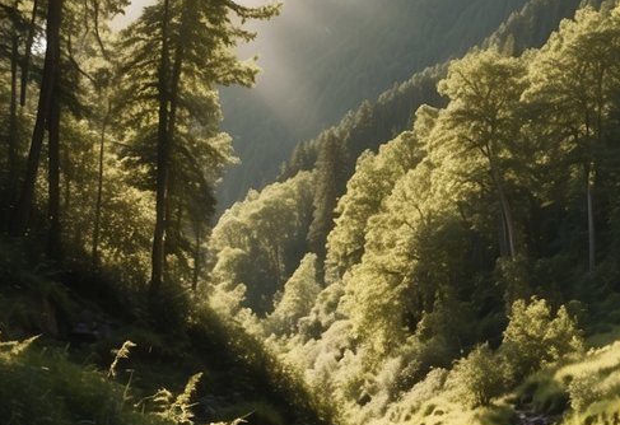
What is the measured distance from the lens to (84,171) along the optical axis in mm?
24695

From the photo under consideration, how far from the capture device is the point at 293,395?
627 inches

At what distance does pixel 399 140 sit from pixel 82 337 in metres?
48.7

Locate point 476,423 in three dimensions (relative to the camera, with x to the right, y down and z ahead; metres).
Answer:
(5.05, 6.23, 20.39)

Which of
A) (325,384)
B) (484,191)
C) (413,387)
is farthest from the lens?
(484,191)

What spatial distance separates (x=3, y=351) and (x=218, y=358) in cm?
889

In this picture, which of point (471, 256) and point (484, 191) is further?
point (471, 256)

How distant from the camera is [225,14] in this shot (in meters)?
18.3

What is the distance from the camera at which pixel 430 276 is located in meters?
38.4

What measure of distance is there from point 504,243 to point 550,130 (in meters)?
7.77

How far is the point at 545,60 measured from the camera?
4186 cm

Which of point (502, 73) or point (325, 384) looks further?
point (502, 73)

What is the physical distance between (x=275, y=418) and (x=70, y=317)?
4.59 metres

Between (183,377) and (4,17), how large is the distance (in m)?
10.2

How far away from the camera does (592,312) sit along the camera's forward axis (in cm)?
3315

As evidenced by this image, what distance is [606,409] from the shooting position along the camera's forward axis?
14.8m

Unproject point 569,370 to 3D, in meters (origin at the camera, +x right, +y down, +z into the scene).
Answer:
(8.50, 5.16, 21.68)

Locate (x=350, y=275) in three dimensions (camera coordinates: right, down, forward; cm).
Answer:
(295, 391, 4481)

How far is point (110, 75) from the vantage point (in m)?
21.3

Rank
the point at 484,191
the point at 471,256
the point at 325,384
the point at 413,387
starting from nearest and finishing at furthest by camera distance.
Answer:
the point at 325,384
the point at 413,387
the point at 484,191
the point at 471,256

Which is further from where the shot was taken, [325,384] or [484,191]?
[484,191]

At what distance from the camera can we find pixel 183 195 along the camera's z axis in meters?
23.5

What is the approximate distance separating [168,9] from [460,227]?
25317 millimetres
